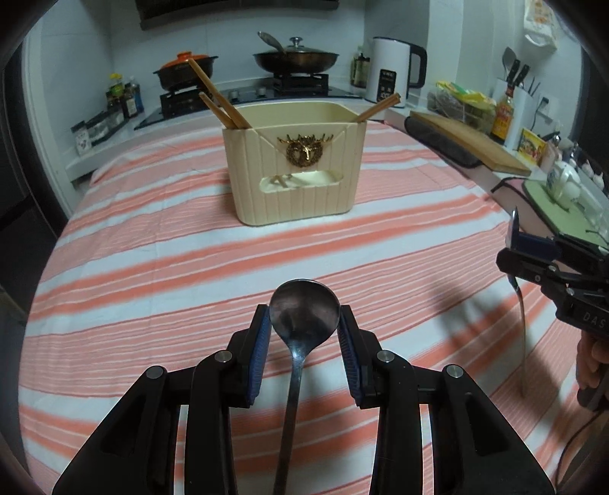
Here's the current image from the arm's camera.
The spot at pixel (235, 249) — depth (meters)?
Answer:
0.263 meters.
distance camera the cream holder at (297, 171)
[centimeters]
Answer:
24.9 centimeters.
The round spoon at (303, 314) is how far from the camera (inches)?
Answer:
4.2 inches.
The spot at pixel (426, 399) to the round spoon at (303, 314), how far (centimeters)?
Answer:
6.7 centimeters.
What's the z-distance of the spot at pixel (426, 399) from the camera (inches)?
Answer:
2.5 inches.
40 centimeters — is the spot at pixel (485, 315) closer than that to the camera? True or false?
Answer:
True.
